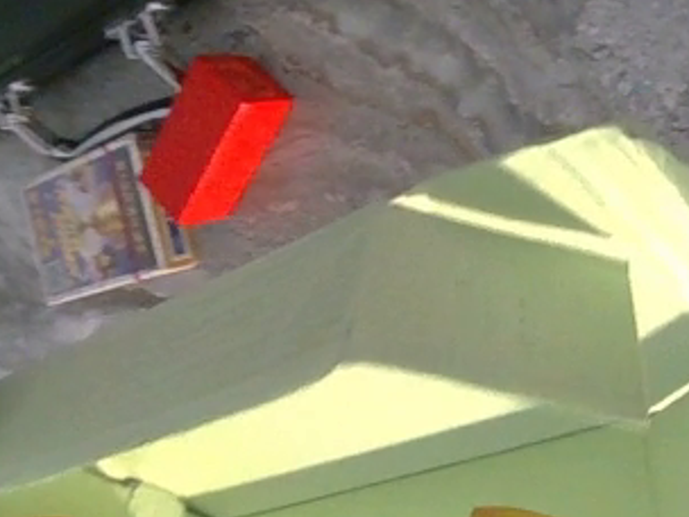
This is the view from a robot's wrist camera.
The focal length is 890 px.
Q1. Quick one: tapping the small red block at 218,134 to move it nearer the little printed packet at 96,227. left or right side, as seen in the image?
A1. right

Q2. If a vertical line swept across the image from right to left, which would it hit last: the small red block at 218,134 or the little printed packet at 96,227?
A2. the little printed packet

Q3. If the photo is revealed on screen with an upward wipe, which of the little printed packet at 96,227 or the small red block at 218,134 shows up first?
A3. the little printed packet

